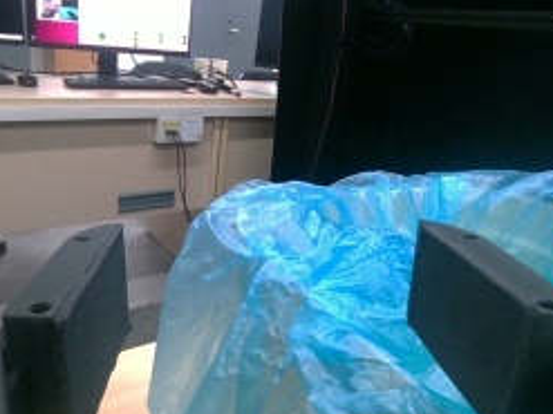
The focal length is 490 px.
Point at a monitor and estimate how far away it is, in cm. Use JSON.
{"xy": [108, 7], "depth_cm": 170.0}
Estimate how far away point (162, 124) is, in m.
1.575
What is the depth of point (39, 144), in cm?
142.1
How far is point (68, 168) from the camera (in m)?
1.494
